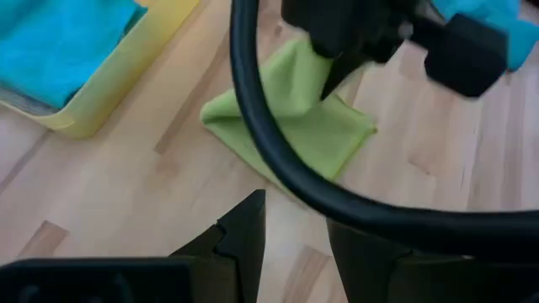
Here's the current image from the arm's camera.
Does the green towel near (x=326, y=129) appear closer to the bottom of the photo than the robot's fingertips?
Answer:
No.
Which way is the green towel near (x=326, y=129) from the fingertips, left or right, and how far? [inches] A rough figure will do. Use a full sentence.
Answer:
The lateral move that lines the hand up with the green towel near (x=326, y=129) is 2 inches to the right.
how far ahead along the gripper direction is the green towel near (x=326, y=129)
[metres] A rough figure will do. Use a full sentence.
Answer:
Depth-wise, along the approach, the green towel near (x=326, y=129) lies in front of the fingers by 0.22 metres.
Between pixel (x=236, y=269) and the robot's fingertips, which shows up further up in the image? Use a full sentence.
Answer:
In the image, the robot's fingertips appear further up.
